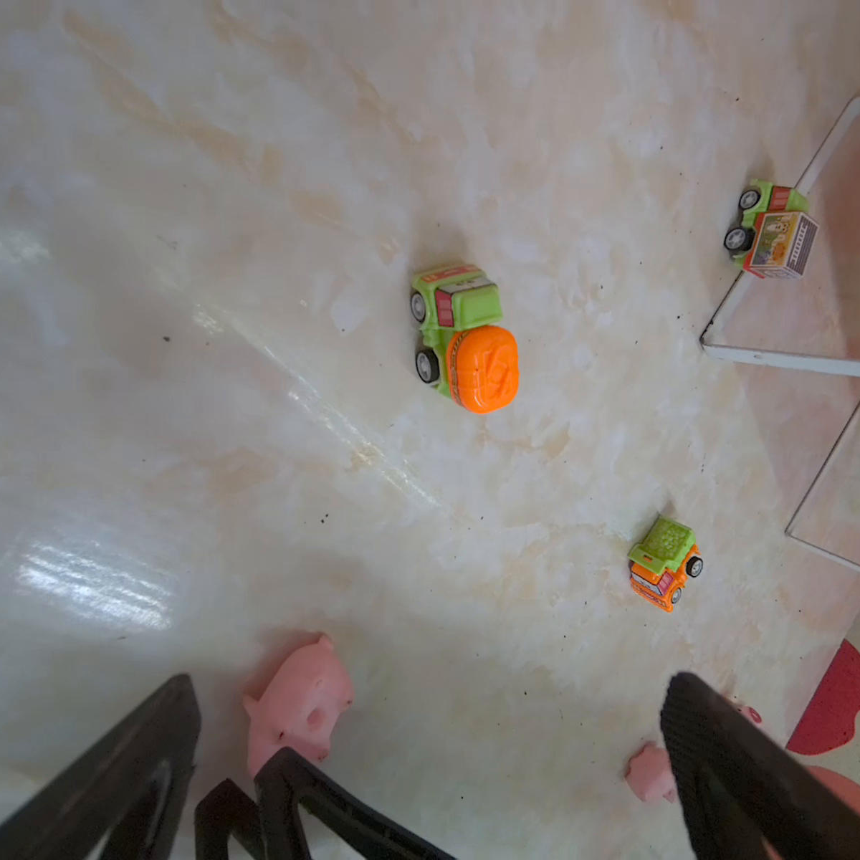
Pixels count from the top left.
Along the direction of approach, how far does the pig at [302, 699] lie ahead of the tips?
Answer: 5.7 centimetres
Which ways, and how much each, should the gripper shift so its fingertips land on the orange drum at [467, 342]?
Answer: right 1.4 centimetres / up 3.4 centimetres / forward 10.2 centimetres
My fingers vs the pig at [302, 699]: how far apart, left to right?
Answer: left 4.8 centimetres
